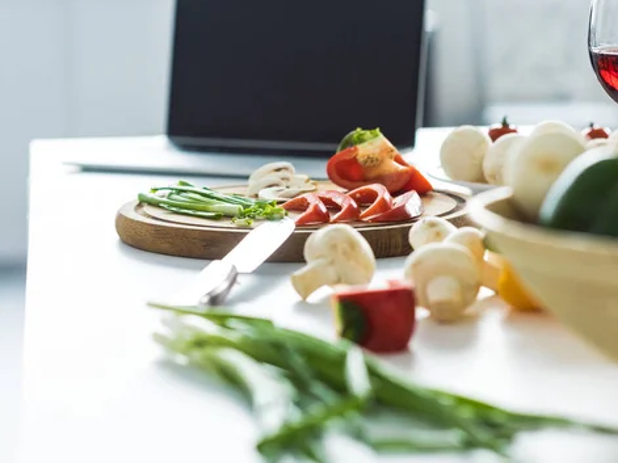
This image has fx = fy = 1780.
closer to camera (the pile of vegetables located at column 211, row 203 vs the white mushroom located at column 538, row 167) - The white mushroom
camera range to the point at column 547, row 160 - 104 cm
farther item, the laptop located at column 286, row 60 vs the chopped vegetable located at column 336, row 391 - The laptop
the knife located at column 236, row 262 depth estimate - 119 cm
